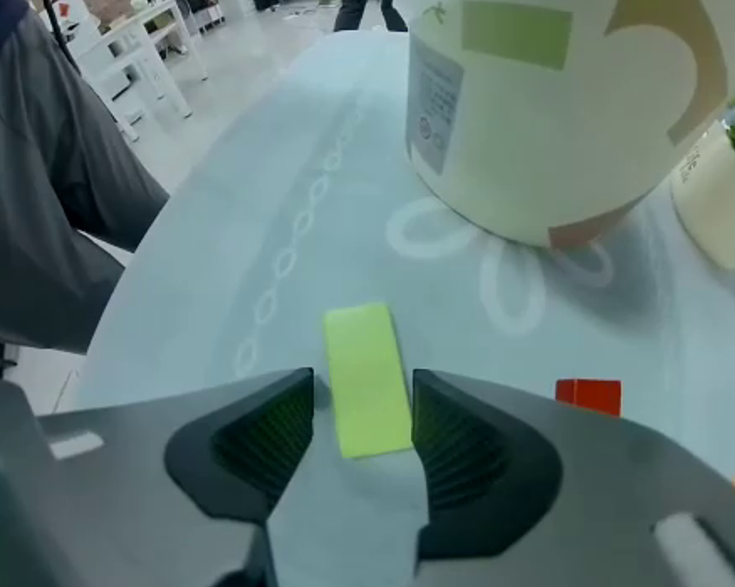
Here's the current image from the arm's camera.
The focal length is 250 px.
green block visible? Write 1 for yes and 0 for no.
1
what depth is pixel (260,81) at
51.3 inches.
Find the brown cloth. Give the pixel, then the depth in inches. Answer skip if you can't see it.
skip
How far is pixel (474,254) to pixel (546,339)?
2.3 inches.
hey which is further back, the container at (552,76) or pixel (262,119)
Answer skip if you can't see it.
Pixel (262,119).
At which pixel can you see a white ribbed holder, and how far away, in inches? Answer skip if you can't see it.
skip
